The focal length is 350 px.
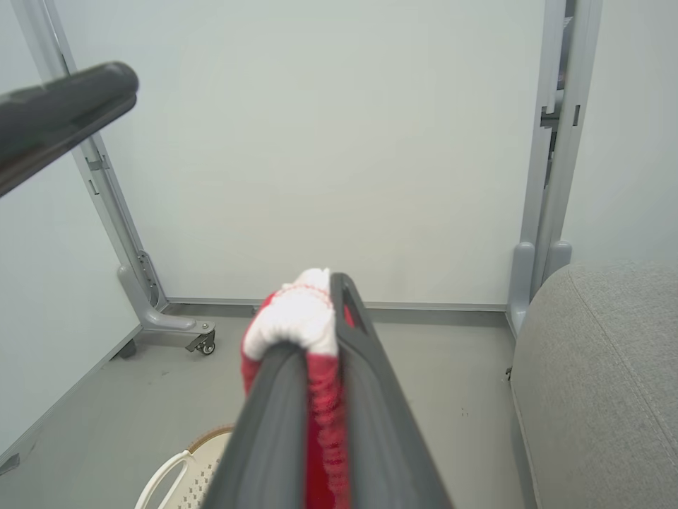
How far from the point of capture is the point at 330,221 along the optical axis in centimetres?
77.8

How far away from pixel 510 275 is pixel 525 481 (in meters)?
0.383

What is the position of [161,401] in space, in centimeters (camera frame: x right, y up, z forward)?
(-39.4, -32.7, 73.9)

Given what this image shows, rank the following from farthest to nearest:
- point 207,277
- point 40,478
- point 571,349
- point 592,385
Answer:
point 207,277, point 40,478, point 571,349, point 592,385

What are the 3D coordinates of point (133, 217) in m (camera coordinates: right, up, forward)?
(-0.539, 0.097, 0.868)

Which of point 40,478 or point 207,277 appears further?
point 207,277

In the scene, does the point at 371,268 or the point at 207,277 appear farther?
the point at 207,277

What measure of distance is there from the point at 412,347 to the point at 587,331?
0.461 meters

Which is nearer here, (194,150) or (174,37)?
(174,37)

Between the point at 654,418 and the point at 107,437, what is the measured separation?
0.857 m

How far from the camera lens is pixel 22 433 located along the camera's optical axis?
580 millimetres

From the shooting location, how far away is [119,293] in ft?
2.626

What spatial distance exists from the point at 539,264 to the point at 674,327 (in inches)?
16.65

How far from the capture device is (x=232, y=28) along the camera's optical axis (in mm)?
628

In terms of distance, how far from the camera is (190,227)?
33.50 inches

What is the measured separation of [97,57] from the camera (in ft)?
2.243

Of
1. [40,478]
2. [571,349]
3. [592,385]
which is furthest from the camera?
[40,478]

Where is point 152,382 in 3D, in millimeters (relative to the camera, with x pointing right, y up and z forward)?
(-443, -307, 792)

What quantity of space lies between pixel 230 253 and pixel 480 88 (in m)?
0.647

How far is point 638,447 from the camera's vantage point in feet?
0.866

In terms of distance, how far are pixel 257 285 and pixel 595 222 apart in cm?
74.4

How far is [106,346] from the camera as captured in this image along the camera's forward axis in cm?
76.3

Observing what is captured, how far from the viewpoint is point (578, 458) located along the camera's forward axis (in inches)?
12.33
